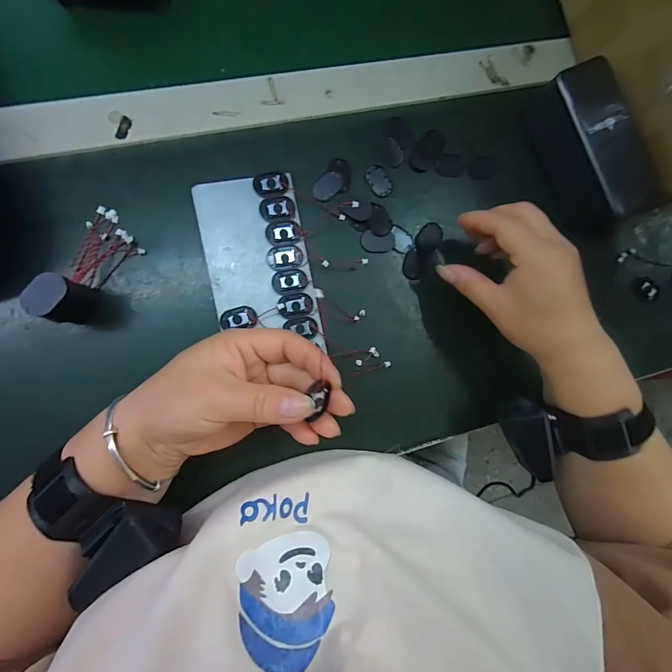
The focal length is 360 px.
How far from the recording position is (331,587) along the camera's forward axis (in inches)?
8.05

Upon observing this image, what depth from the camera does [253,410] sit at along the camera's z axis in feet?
0.655

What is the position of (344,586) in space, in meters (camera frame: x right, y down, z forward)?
(0.005, 0.142, 0.206)

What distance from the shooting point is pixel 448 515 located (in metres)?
0.233

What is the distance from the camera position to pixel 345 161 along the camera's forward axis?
0.311m

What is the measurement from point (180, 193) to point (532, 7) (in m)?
0.386

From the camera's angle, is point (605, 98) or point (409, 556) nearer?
point (409, 556)

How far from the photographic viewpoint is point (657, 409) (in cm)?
129.9

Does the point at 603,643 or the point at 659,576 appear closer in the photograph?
the point at 603,643

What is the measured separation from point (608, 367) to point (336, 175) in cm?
25.3

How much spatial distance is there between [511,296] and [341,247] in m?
0.139

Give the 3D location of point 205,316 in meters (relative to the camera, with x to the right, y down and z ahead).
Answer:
(-0.103, -0.016, 0.287)

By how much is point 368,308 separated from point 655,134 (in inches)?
10.97

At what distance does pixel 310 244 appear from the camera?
11.90 inches

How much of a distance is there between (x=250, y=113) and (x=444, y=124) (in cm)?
16.8

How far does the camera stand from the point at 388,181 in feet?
1.044

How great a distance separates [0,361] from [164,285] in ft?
0.424

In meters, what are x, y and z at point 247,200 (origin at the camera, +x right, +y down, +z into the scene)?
(-0.071, -0.108, 0.291)

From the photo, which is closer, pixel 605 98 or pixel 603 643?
pixel 603 643

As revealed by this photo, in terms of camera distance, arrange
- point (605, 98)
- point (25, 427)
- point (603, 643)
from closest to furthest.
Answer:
point (603, 643), point (25, 427), point (605, 98)

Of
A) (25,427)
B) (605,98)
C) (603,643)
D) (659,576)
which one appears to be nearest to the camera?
(603,643)

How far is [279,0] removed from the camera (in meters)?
0.351

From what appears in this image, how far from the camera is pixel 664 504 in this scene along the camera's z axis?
250 mm
